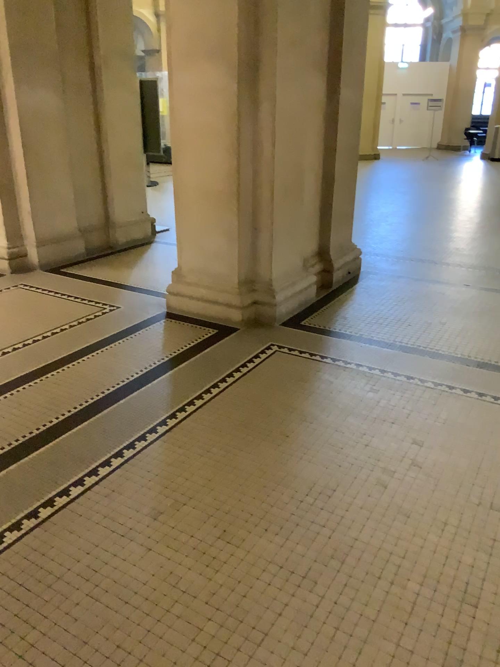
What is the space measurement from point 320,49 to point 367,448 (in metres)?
2.94

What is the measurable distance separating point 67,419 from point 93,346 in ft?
3.06

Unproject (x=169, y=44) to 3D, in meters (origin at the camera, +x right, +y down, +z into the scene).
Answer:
(-0.55, -1.93, 3.79)

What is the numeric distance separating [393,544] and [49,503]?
1.36 metres

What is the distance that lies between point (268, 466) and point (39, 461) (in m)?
1.04

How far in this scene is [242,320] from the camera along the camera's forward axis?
409cm

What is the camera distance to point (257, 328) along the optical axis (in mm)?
4023

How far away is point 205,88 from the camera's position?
3725mm

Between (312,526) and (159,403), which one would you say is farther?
(159,403)

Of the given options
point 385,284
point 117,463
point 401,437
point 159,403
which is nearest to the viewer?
point 117,463

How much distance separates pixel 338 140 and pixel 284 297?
1.39m

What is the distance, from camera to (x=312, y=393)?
3.12 metres

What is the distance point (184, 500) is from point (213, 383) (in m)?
1.04

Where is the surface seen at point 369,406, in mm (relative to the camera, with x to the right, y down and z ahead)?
(652, 433, 2982)

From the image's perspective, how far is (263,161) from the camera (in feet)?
12.7

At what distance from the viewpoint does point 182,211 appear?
13.7 ft

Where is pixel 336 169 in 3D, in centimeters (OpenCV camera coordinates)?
(71, -128, 452)

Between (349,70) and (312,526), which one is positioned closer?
(312,526)

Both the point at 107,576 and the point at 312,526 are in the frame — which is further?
the point at 312,526

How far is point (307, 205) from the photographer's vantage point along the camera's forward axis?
4344 millimetres

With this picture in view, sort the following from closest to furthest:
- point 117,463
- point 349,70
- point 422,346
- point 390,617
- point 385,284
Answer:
1. point 390,617
2. point 117,463
3. point 422,346
4. point 349,70
5. point 385,284

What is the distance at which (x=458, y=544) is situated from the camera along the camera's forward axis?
2037mm

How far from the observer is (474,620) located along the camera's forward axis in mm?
1734
